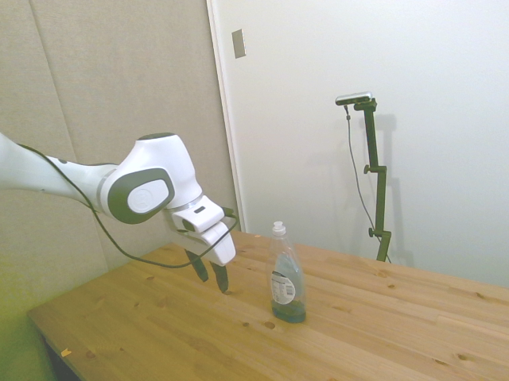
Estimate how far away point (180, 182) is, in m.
0.564
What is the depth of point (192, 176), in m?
0.583
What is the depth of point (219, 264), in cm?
62.9
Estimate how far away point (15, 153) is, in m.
0.431
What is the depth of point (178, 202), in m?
0.573
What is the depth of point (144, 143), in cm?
53.3
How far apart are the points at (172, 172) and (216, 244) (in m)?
0.149
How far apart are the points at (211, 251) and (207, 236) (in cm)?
4.3
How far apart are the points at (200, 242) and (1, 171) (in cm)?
32.5
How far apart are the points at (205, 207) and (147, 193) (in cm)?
11.6
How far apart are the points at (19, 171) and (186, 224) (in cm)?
26.3
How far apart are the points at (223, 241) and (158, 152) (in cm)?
19.4
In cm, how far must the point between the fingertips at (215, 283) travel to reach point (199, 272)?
4.5
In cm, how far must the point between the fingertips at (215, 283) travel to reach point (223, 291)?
4.5
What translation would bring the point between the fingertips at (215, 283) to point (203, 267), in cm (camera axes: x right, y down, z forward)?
-2.8, -3.1, 1.9
